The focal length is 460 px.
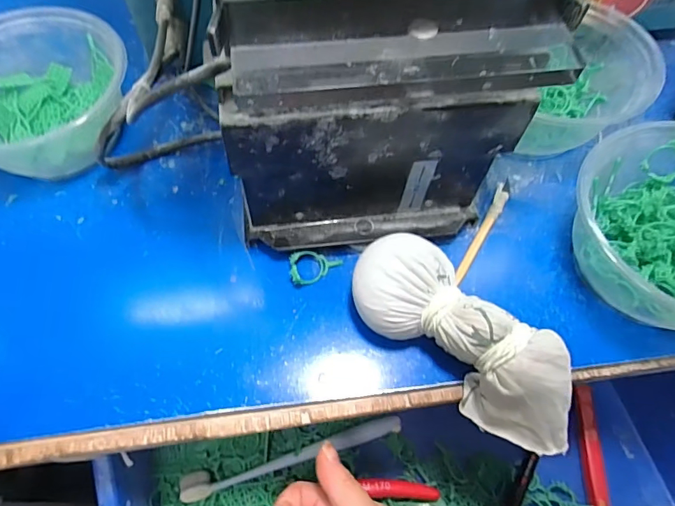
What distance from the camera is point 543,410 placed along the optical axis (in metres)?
0.245

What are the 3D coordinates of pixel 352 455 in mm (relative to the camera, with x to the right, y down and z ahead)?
(12, 168, 373)

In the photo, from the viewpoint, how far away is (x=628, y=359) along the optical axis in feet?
0.937

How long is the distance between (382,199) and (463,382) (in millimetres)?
123

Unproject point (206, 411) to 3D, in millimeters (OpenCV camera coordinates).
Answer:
(-75, 91, 256)

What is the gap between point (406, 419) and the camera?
0.395 metres

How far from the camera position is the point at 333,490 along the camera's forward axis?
0.258 m

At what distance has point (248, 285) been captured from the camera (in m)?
0.298

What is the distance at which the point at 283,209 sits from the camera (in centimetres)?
28.9

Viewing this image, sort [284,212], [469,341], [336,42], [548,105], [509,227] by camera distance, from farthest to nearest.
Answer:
1. [548,105]
2. [509,227]
3. [284,212]
4. [469,341]
5. [336,42]

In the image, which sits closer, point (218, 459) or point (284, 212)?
point (284, 212)

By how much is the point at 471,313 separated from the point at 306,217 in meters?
0.119

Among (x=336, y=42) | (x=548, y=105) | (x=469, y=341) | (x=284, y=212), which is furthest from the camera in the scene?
(x=548, y=105)

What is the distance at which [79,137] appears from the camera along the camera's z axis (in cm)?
31.1

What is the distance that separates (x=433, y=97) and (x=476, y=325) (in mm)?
118

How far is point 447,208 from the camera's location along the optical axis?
0.314 metres

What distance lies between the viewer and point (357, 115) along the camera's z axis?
0.221 m

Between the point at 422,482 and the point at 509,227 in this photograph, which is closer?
the point at 509,227

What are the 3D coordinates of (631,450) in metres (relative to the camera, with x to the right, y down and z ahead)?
(0.244, 0.164, 0.388)

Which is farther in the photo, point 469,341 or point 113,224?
point 113,224

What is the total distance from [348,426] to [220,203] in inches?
8.38

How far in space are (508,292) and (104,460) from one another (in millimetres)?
293

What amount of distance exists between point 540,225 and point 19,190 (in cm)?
37.8
